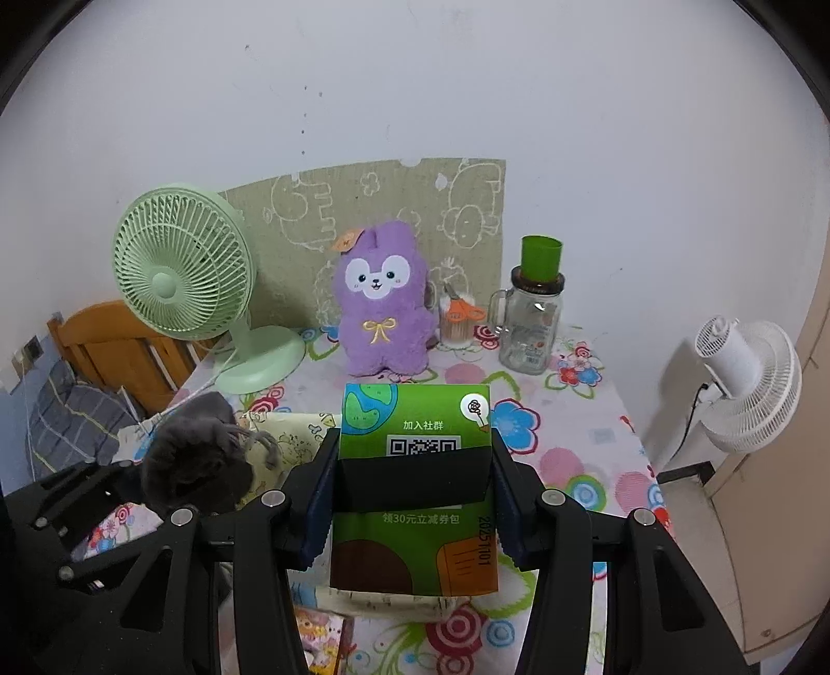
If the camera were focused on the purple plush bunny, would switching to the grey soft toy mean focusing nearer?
yes
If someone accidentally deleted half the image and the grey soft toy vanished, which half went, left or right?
left
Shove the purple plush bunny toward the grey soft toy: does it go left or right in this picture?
left
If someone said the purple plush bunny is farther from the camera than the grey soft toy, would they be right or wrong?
right
